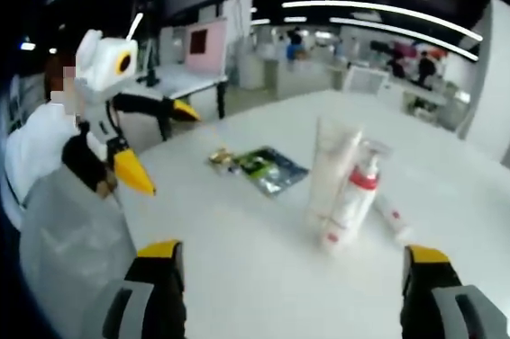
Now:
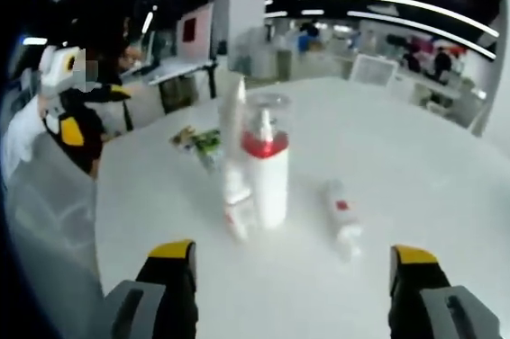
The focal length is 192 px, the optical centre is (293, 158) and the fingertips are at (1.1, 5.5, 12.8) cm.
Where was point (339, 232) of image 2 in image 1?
[398, 235]
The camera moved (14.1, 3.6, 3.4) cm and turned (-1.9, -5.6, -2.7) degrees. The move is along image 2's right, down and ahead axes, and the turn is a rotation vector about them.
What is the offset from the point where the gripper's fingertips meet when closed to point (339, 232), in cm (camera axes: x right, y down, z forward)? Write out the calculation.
Same point in image 1: (398, 235)
Lens distortion: too large to triangulate
Depth by eye ≈ 22.4 cm
Right of the camera ≈ 5.7 cm
Down from the camera ≈ 9.4 cm
From the fingertips = (right, down, depth) − fingertips = (5.7, 9.4, 22.4) − (1.1, 5.5, 12.8) = (4.6, 3.9, 9.6) cm
Between the fingers? no
